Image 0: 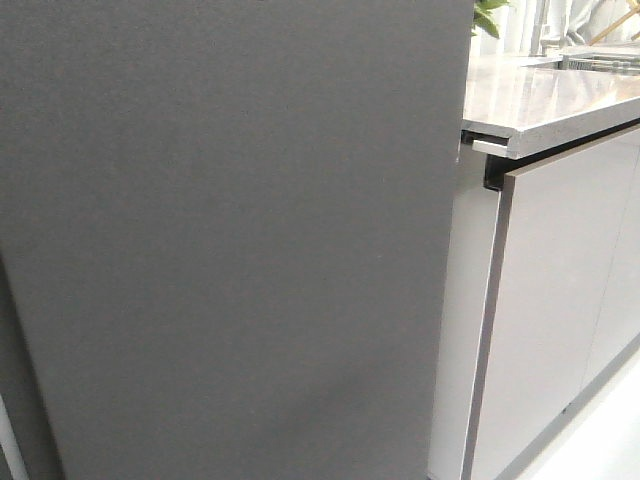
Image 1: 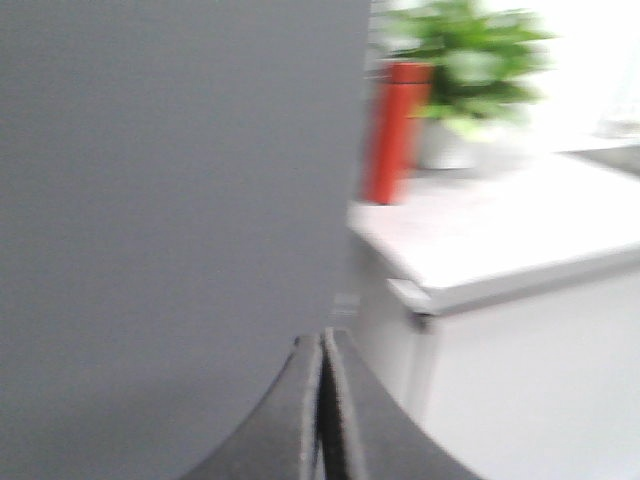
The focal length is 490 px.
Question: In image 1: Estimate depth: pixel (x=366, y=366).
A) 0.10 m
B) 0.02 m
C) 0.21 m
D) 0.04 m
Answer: A

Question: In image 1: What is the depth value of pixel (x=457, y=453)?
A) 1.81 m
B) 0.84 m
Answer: B

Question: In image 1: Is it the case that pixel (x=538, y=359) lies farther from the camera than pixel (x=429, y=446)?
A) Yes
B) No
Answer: A

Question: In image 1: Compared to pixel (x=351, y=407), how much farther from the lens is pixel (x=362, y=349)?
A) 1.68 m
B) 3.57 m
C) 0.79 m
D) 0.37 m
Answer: C

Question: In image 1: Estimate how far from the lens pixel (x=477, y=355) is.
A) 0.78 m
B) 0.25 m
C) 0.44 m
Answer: A

